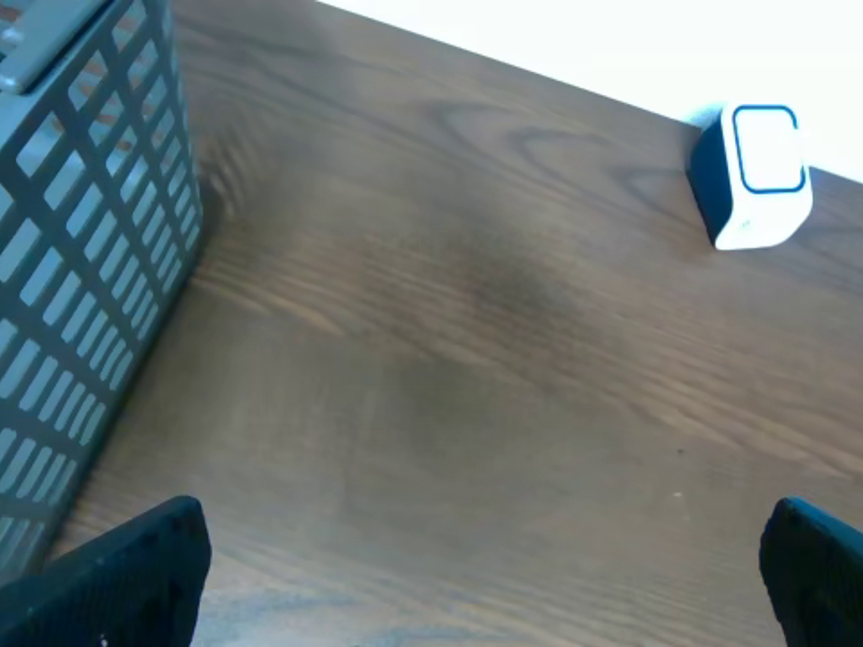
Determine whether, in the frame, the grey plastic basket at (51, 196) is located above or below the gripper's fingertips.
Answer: Above
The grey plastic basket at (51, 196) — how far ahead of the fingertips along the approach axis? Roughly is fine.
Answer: Around 17 cm
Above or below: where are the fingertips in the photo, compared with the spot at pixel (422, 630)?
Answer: Above
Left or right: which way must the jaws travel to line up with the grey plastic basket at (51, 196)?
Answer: Left
